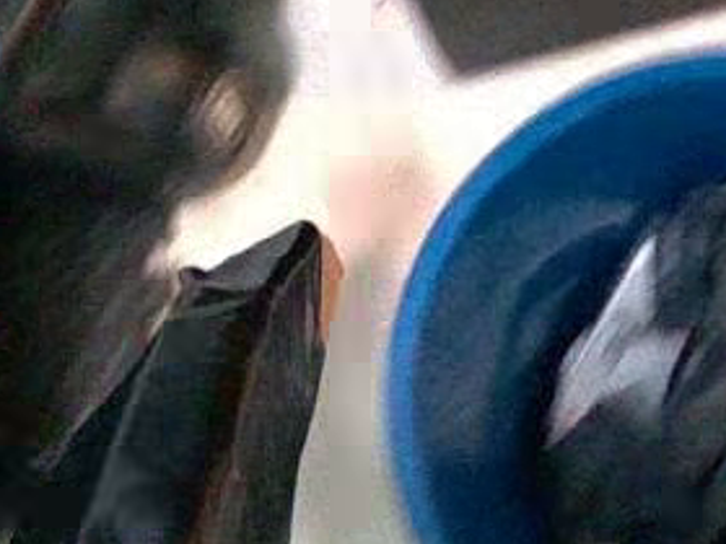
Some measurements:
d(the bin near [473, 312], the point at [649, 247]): 125mm
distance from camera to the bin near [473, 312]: 509mm
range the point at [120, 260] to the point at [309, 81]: 199mm
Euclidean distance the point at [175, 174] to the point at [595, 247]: 343mm
